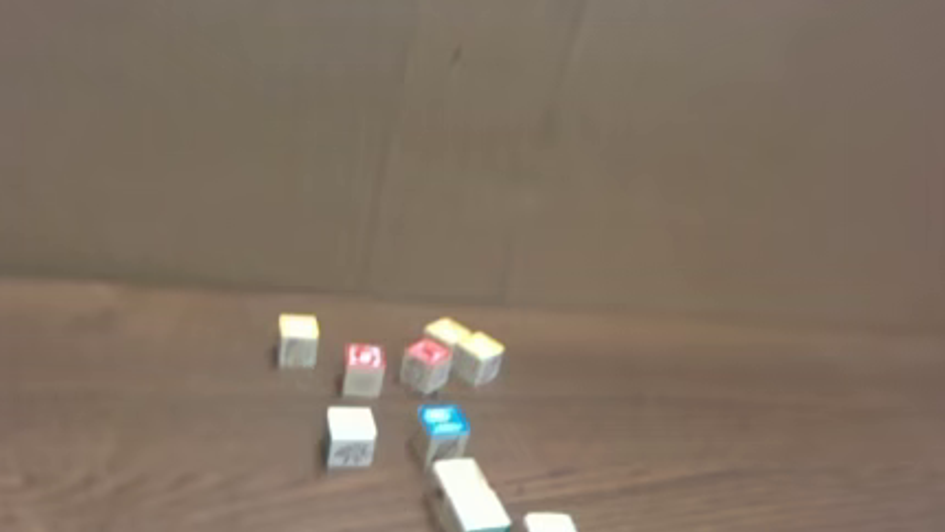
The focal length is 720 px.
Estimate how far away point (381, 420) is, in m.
0.529
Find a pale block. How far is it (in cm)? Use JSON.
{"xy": [348, 418], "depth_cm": 47.8}
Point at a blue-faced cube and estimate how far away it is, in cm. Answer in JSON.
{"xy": [475, 522], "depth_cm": 42.1}
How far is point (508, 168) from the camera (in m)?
0.656
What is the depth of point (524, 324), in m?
0.699
